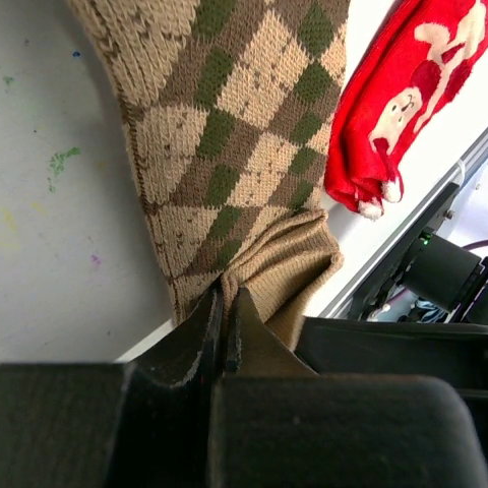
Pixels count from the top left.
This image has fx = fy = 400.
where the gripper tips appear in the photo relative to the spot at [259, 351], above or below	Above.
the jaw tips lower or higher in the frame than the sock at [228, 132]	Lower.
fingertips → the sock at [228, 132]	6.8 centimetres.
